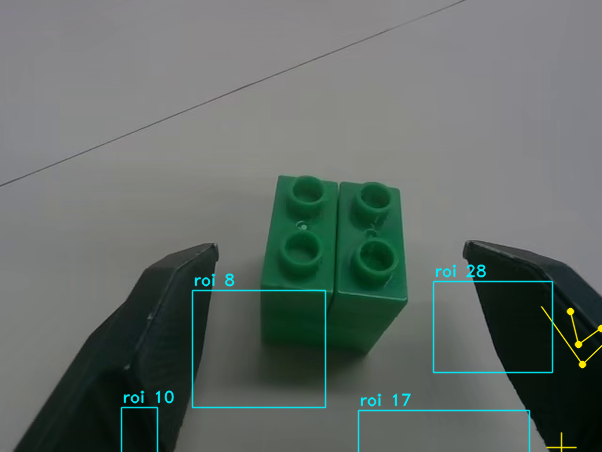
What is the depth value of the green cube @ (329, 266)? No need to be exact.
9 centimeters
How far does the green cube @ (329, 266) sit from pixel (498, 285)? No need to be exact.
4 centimeters
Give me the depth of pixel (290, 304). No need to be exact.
9 centimeters
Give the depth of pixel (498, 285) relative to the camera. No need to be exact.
8 centimeters
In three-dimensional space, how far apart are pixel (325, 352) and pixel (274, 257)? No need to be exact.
4 centimeters
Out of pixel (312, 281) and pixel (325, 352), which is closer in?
Pixel (312, 281)
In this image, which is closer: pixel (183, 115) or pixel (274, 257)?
Pixel (274, 257)
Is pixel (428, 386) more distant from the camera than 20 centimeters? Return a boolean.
False
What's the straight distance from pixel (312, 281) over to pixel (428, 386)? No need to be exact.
5 centimeters
